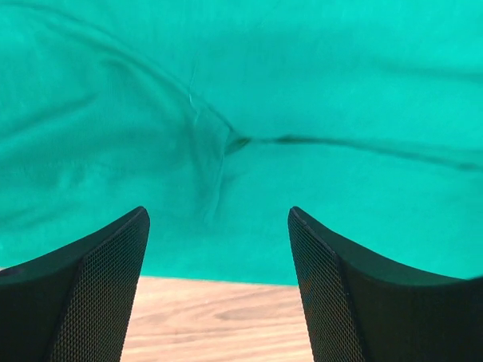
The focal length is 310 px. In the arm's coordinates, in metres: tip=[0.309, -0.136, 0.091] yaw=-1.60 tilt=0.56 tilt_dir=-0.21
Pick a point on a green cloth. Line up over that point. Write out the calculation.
Green cloth: pixel (307, 84)
Spot straight below the gripper: (208, 165)
Gap right in the image ≈ 0.067 m
Gap up in the image ≈ 0.056 m
Image right, in the arm's axes = (cos(yaw), sin(yaw)) = (cos(-1.60), sin(-1.60)) = (-0.029, -1.000)
Image up, in the arm's axes = (-sin(yaw), cos(yaw)) = (1.000, -0.029)
Move = gap right · image right + gap up · image up = 0.067 · (-0.029, -1.000) + 0.056 · (1.000, -0.029) = (0.054, -0.069) m
New position = tip + move = (0.309, -0.136) + (0.054, -0.069) = (0.363, -0.205) m
Length of the move = √(0.054² + (-0.069)²) = 0.088 m
Lined up before moving (within 0.02 m)? 0.088 ≥ 0.02, so no
